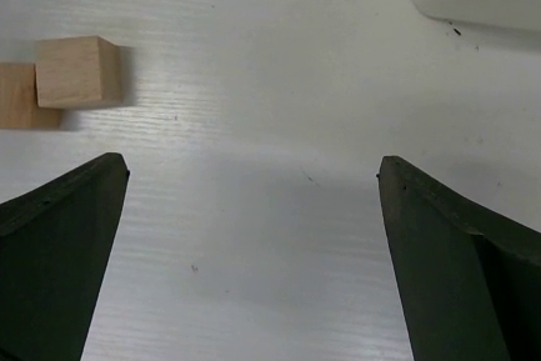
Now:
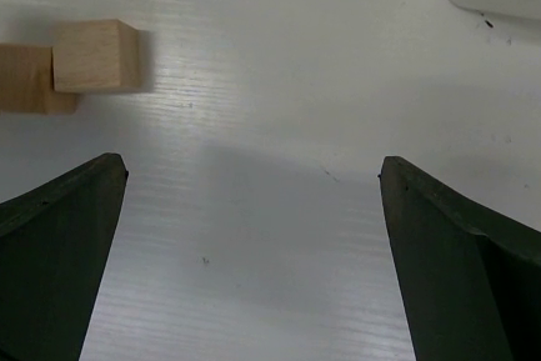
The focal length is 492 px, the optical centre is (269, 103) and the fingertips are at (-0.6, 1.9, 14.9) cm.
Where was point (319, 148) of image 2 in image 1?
[302, 155]
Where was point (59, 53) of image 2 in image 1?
[41, 69]
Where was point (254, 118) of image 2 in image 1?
[238, 128]
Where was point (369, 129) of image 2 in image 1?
[349, 136]
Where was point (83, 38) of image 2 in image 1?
[64, 54]
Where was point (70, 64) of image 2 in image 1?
[52, 80]
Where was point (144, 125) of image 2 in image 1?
[129, 138]
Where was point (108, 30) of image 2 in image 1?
[88, 47]
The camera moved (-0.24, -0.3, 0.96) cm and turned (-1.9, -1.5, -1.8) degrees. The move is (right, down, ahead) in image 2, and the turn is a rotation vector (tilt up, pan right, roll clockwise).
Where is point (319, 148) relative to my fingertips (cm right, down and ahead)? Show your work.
Match in image 1: (302, 155)
Lens distortion: small
Corrected for the turn = (302, 155) rotated by (1.9, 1.5, 1.8) degrees = (313, 140)
Shift in y = 140 - 148 = -8 px, too small to triangulate
Estimated depth ≈ 23.4 cm
Right of the camera = (x - centre x) * depth / focal length = (319 - 269) * 23.4 / 492 = 2.4 cm
Down from the camera = (y - centre y) * depth / focal length = (148 - 103) * 23.4 / 492 = 2.1 cm
Offset = (right, down, depth) - fingertips = (2.4, 2.1, 23.4) - (-0.6, 1.9, 14.9) = (3.0, 0.2, 8.5) cm
Would closing now pinch that exact spot? no
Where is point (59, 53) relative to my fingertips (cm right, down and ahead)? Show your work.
Match in image 1: (41, 69)
Lens distortion: small
Corrected for the turn = (41, 69) rotated by (1.9, 1.5, 1.8) degrees = (57, 46)
Shift in y = 46 - 53 = -7 px, too small to triangulate
Estimated depth ≈ 20.8 cm
Right of the camera = (x - centre x) * depth / focal length = (59 - 269) * 20.8 / 492 = -8.9 cm
Down from the camera = (y - centre y) * depth / focal length = (53 - 103) * 20.8 / 492 = -2.1 cm
Offset = (right, down, depth) - fingertips = (-8.9, -2.1, 20.8) - (-0.6, 1.9, 14.9) = (-8.3, -4.0, 5.9) cm
Would closing now pinch that exact spot? no
